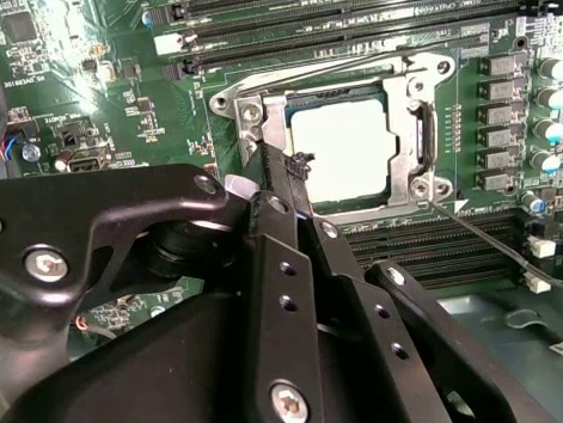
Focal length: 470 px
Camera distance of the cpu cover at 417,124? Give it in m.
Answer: ~0.206 m
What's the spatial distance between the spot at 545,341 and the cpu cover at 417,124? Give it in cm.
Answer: ~11.7 cm
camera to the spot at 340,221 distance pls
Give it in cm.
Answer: ~22.7 cm
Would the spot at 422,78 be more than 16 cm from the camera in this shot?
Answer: Yes
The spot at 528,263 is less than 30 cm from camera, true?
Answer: Yes
